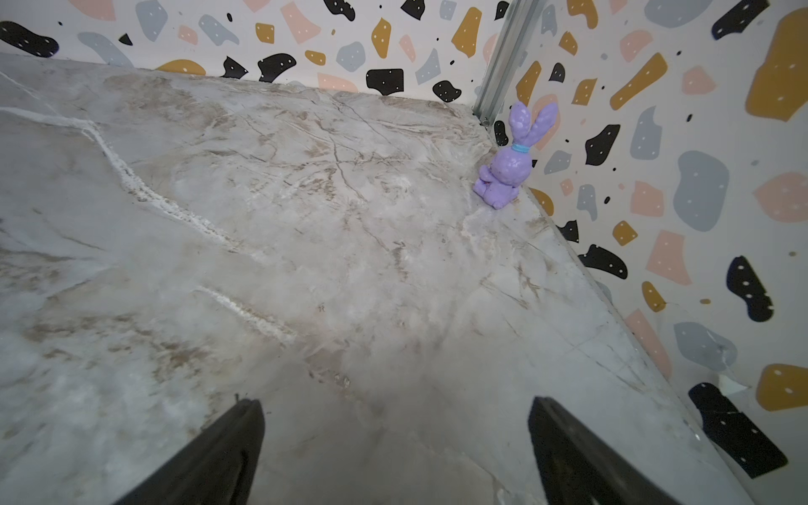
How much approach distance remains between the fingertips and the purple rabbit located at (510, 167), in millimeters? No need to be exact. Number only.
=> 194
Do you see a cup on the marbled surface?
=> No, there isn't one.
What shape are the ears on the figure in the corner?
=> The ears are long and rounded, sticking up in a V.
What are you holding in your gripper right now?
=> Nothing
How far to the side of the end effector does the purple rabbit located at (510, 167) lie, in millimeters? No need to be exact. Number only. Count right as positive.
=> 97
